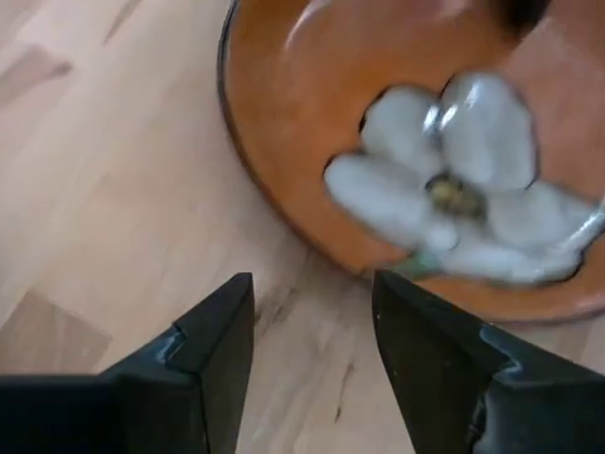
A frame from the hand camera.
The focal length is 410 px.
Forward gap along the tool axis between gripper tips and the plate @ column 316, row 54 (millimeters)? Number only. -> 125
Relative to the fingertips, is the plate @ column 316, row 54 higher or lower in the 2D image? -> higher
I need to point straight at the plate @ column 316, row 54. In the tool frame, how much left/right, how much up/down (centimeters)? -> 1.3 right, 6.3 up
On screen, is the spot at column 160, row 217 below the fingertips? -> no
